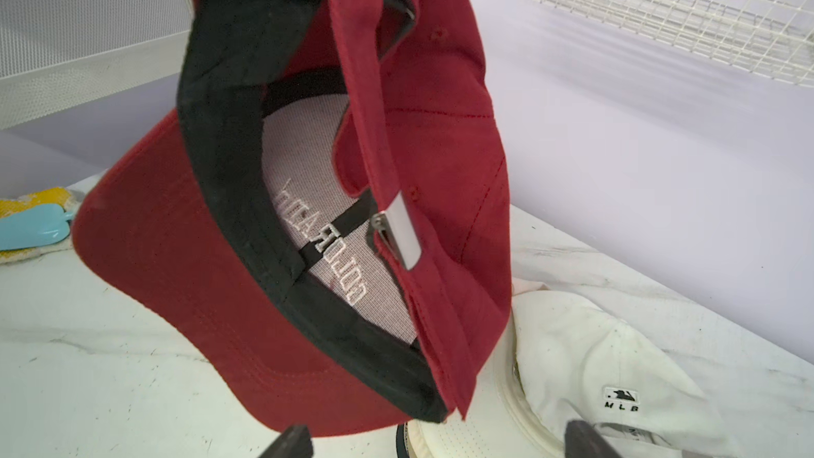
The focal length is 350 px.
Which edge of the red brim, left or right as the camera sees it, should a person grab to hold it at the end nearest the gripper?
Right
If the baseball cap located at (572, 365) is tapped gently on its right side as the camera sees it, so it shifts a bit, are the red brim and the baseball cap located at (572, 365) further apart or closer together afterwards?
Closer together
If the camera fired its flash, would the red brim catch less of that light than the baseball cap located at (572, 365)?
No
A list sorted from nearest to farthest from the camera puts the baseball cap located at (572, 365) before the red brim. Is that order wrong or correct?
Wrong
